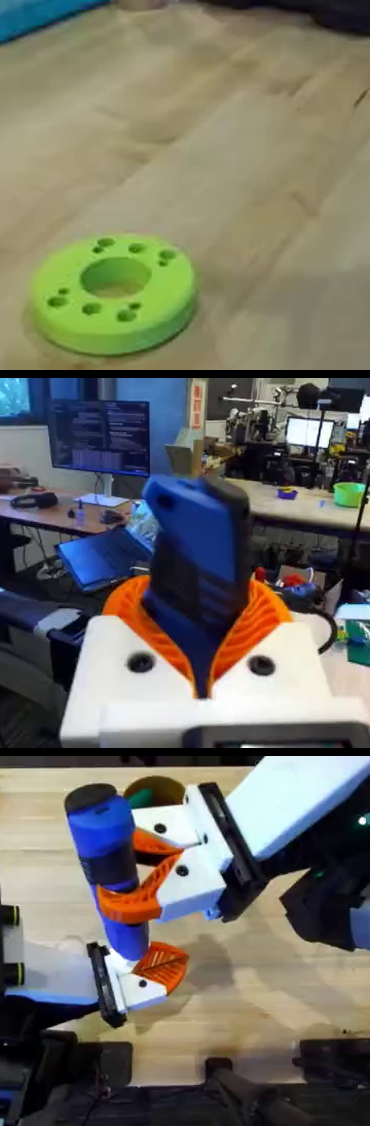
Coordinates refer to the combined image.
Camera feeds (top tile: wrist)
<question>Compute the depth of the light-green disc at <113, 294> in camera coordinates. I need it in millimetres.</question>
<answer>427 mm</answer>
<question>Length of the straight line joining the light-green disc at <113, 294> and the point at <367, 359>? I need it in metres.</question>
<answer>0.151 m</answer>
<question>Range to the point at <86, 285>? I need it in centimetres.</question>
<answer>42.5 cm</answer>
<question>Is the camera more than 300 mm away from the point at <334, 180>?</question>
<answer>Yep</answer>
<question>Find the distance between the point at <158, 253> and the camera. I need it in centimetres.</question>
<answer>43.7 cm</answer>
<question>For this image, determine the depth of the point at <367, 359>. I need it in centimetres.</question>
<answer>38.2 cm</answer>
